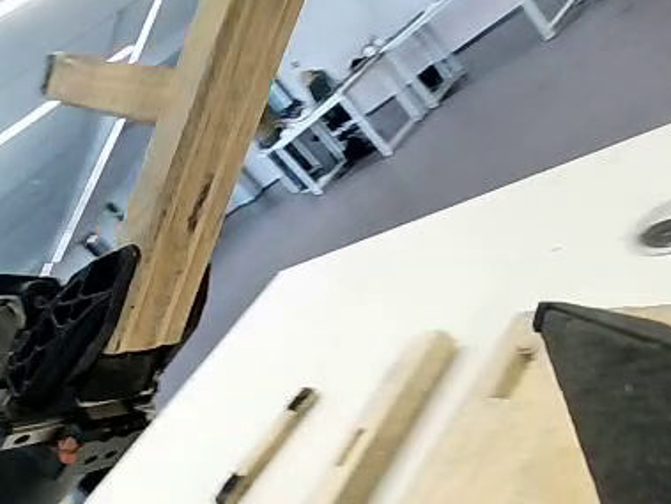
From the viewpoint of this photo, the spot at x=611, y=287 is 340 mm away.
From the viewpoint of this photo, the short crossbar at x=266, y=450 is 458 mm away.
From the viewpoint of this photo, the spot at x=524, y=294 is 395 mm away.
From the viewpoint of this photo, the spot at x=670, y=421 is 67 mm away.
